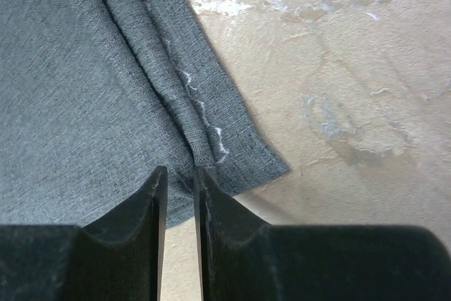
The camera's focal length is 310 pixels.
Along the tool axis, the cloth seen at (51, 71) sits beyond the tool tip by 2.8 in.
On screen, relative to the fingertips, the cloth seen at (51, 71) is higher.
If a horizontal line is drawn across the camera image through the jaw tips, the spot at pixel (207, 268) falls below it.
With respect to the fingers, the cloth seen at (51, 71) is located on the left.
